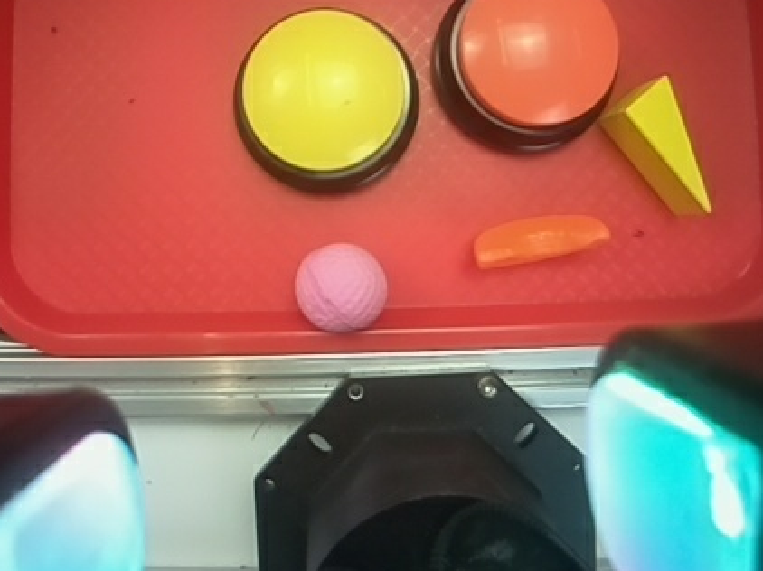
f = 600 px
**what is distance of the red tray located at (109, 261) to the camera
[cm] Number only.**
28.5

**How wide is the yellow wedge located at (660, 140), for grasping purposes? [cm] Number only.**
2.9

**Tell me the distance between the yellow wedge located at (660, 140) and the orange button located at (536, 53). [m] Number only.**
0.069

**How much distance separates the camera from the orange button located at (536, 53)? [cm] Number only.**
25.8

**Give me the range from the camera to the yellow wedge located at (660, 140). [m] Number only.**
0.263

